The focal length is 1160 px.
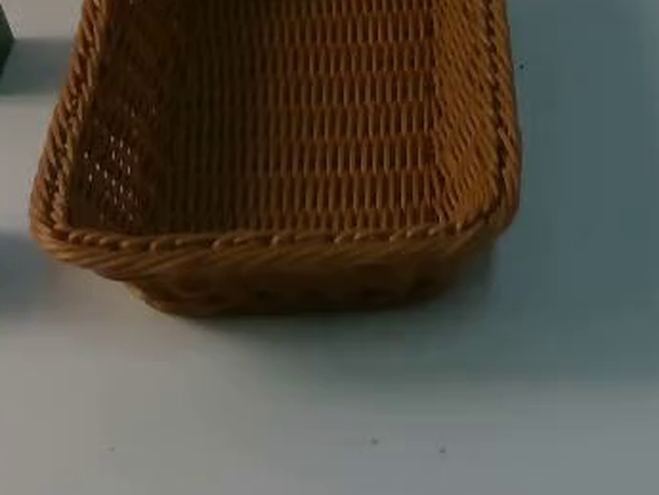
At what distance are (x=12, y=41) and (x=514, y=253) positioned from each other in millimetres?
316

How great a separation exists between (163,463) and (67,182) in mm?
123

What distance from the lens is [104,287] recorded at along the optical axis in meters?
0.534

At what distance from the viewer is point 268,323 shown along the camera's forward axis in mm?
510

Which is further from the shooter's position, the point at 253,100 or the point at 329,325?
the point at 253,100

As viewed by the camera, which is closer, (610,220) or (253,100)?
(610,220)

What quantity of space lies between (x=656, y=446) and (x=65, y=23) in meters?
0.415

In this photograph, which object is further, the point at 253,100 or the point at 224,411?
the point at 253,100

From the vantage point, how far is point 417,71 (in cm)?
61.1

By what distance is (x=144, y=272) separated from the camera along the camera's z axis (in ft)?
1.511

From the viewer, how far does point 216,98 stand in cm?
61.3

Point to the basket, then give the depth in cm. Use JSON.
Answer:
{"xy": [274, 237], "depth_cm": 45.6}

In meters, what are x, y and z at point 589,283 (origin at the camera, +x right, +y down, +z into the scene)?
(0.115, 0.016, 0.507)

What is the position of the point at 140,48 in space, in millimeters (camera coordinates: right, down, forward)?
(-93, -99, 594)

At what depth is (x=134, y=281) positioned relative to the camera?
487 mm

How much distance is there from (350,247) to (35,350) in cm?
15.5

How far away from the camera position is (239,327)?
51.0cm

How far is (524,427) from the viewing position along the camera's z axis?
459mm
